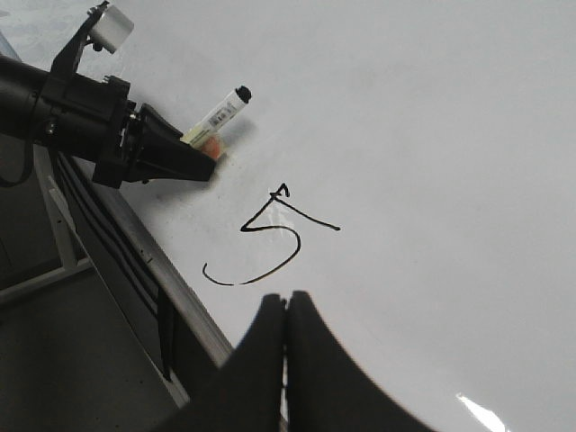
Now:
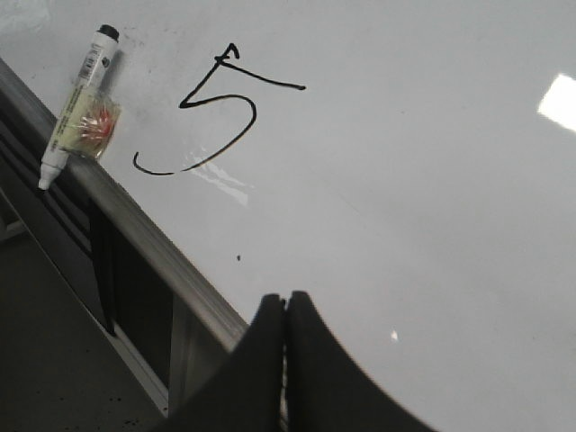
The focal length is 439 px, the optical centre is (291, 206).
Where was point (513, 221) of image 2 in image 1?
[499, 367]
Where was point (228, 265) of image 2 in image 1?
hidden
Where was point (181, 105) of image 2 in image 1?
[242, 229]
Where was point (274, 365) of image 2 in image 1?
on the gripper
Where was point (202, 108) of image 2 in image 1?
[259, 233]
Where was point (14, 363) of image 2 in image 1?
[77, 388]
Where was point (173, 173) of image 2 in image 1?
[233, 284]
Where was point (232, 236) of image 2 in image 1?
hidden
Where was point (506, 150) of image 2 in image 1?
[496, 306]
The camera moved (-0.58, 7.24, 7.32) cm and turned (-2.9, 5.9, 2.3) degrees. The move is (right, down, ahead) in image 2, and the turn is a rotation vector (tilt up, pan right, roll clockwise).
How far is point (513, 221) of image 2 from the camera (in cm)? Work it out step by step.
Match in image 1: (499, 367)
Lens distortion: small
With the camera's turn undone = (499, 367) rotated by (2.9, -5.9, -2.3) degrees = (449, 329)
Disparity in y = 329 - 221 = 108 px
Pixels from centre = 329 - 206 = 123 px
Depth = (focal length × move down - pixels from centre × move ahead) / disparity = (439 × 7.24 - 123 × 7.32) / 108 = (3178.36 - 900.36) / 108 = 2278 / 108 = 21.1 cm
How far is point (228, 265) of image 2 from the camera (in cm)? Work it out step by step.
Match in image 1: hidden, so can't triangulate
Depth ≈ 26.7 cm
